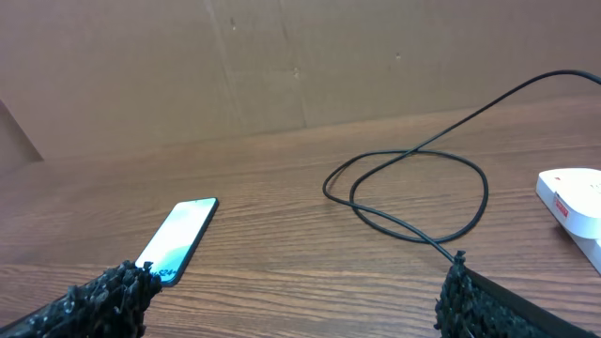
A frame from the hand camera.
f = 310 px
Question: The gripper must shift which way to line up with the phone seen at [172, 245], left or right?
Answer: left

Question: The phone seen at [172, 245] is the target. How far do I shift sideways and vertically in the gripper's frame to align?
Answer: left by 16.7 cm / down by 18.8 cm

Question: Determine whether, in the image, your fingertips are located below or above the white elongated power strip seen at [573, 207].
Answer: below

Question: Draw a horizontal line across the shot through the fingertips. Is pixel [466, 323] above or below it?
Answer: below

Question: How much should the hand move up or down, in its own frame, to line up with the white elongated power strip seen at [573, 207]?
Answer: down by 6.4 cm

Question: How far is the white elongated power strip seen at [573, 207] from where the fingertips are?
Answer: 27.8 cm

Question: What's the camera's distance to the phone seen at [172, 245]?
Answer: 40.0 cm

